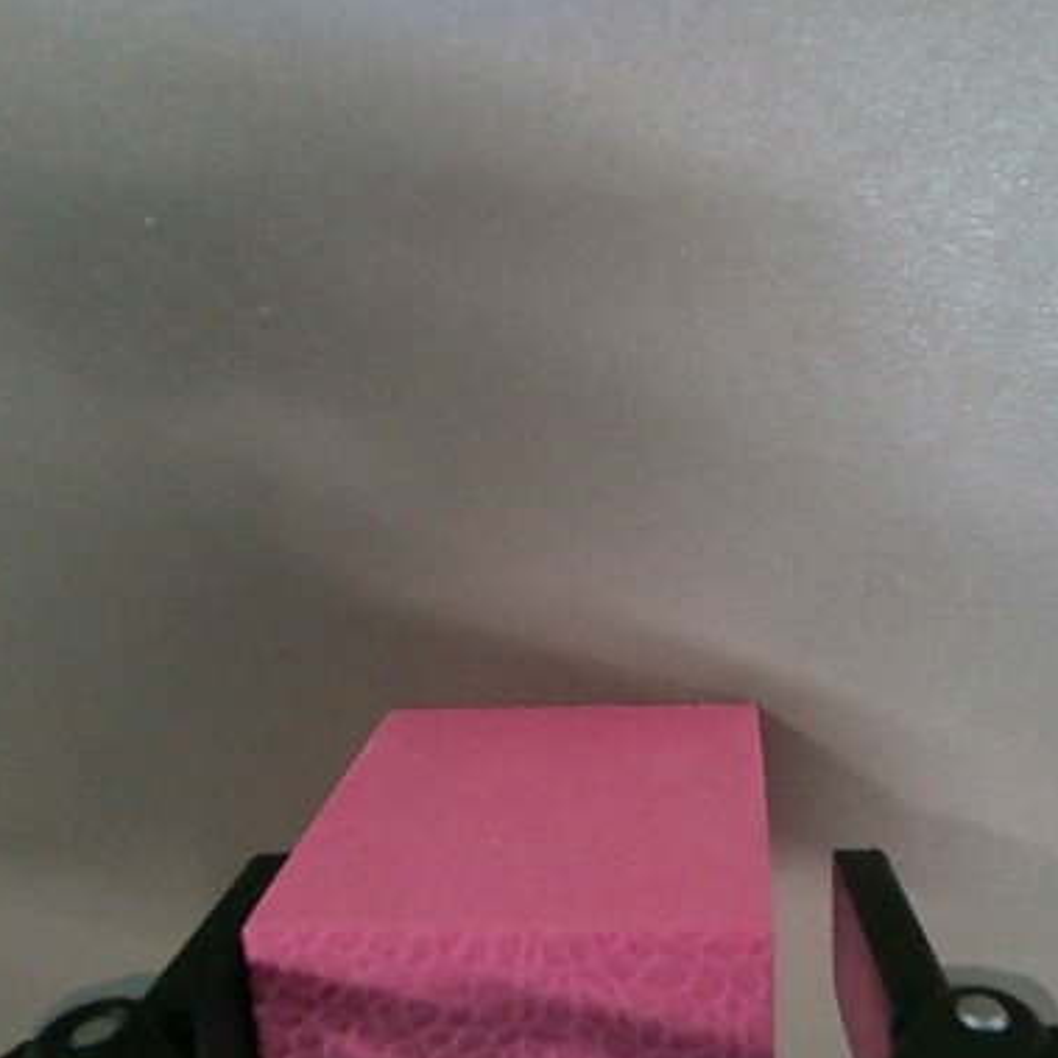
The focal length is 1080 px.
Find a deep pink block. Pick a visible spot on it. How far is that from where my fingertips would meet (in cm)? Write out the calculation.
Where the fingertips would meet: pixel (571, 883), depth ≈ 16.4 cm
Deep pink block: pixel (509, 947), depth ≈ 11.8 cm
Ahead = object depth - fingertip depth = 11.8 - 16.4 = -4.6 cm
Right of the fingertips ≈ -0.4 cm
Down from the fingertips ≈ -1.0 cm
Distance = sqrt(ahead^2 + right^2 + down^2) = sqrt((-4.6)^2 + (-0.4)^2 + (-1.0)^2) = 4.7 cm
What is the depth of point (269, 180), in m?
0.157
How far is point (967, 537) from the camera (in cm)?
16.5
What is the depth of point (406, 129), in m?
0.155
